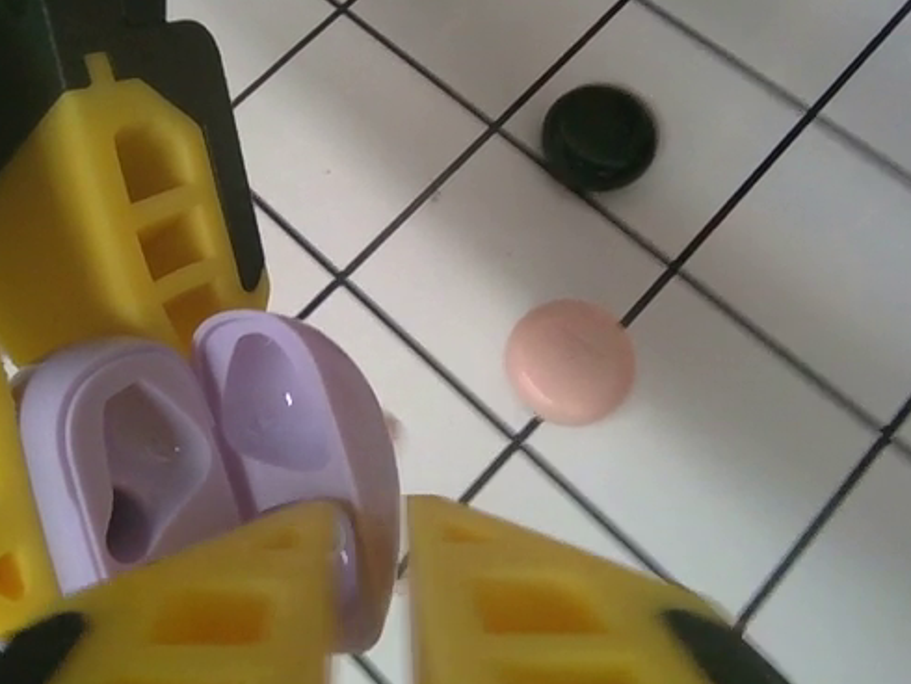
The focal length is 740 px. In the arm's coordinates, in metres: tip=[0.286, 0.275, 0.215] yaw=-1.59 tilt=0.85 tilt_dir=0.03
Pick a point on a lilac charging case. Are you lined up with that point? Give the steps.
Lilac charging case: pixel (155, 454)
Spot straight below the gripper: (370, 537)
Gap right in the image ≈ -0.026 m
Gap up in the image ≈ 0.010 m
Image right, in the arm's axes = (cos(yaw), sin(yaw)) = (cos(-1.59), sin(-1.59)) = (-0.019, -1.000)
Image up, in the arm's axes = (-sin(yaw), cos(yaw)) = (1.000, -0.019)
Move = gap right × image right + gap up × image up = -0.026 × (-0.019, -1.000) + 0.010 × (1.000, -0.019) = (0.010, 0.026) m
Goal = tip + move = (0.286, 0.275) + (0.010, 0.026) = (0.296, 0.301) m
Distance to move = √(0.010² + 0.026²) = 0.028 m
Lined up (within 0.02 m)? 0.028 ≥ 0.02, so no
